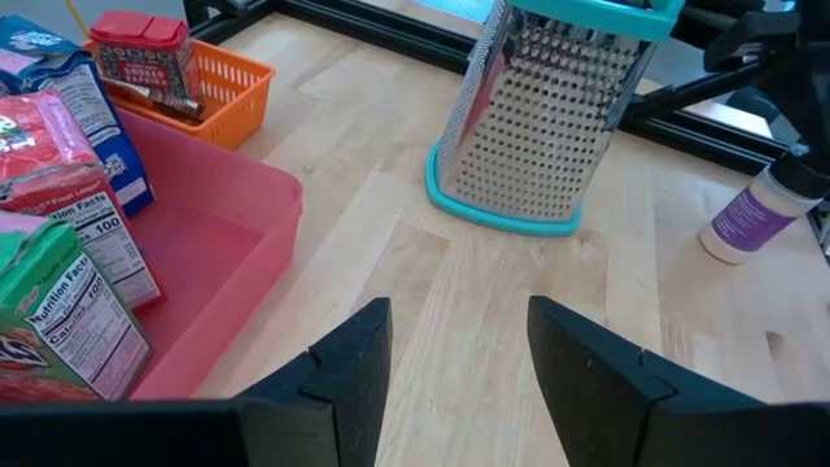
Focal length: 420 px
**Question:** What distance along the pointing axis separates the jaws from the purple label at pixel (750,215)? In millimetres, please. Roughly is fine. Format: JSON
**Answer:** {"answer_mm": 262}

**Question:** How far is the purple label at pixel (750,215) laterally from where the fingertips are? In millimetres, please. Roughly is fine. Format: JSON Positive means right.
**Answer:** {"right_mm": 287}

